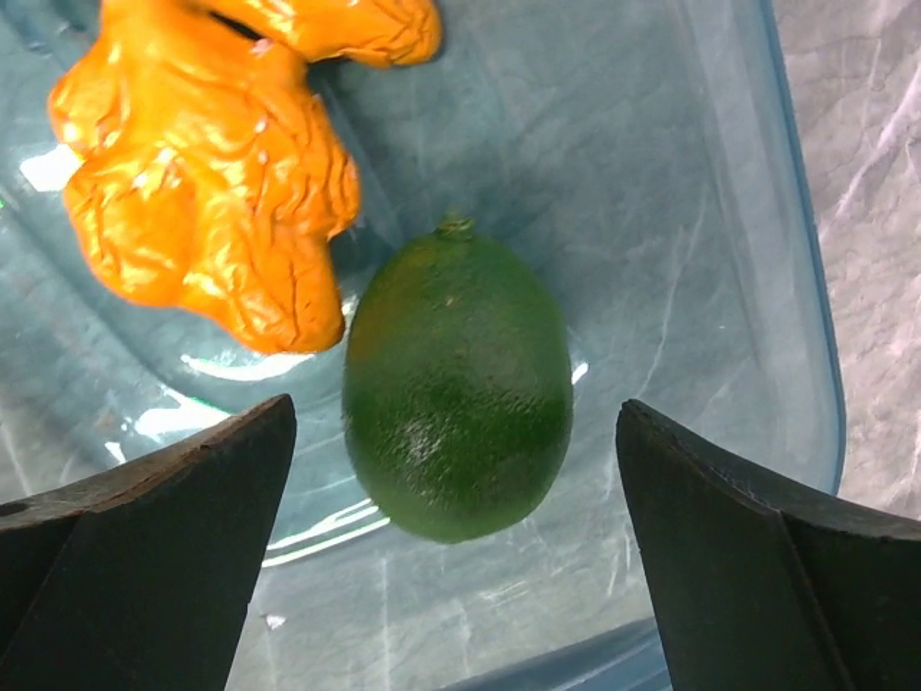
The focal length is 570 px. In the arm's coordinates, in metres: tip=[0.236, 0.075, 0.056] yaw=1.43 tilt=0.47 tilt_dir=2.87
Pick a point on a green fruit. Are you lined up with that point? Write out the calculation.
Green fruit: at (458, 387)
Going straight down, the gripper lands at: (451, 412)
Error right in the picture ≈ 0.002 m
Error up in the picture ≈ 0.015 m
Picture right, in the arm's axes = (cos(yaw), sin(yaw)) = (cos(1.43), sin(1.43)) = (0.140, 0.990)
Picture up, in the arm's axes = (-sin(yaw), cos(yaw)) = (-0.990, 0.140)
Move = error right * picture right + error up * picture up = 0.002 * (0.140, 0.990) + 0.015 * (-0.990, 0.140) = (-0.015, 0.004) m
New position = tip + move = (0.236, 0.075) + (-0.015, 0.004) = (0.221, 0.079) m
Distance to move = sqrt((-0.015)^2 + 0.004^2) = 0.016 m
Lined up (within 0.02 m)? 0.016 < 0.02, so yes
